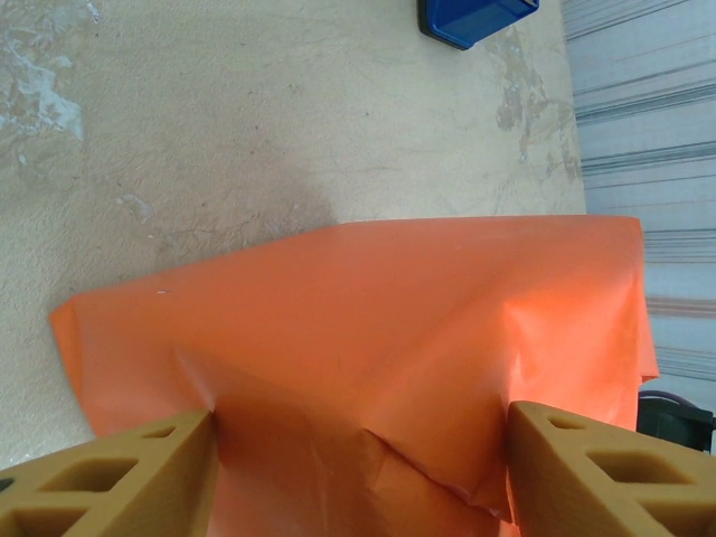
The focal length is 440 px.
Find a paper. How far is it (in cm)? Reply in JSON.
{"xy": [425, 324], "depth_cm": 8.5}
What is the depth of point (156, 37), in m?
0.18
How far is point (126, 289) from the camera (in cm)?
14.6
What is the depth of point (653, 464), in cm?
6.7
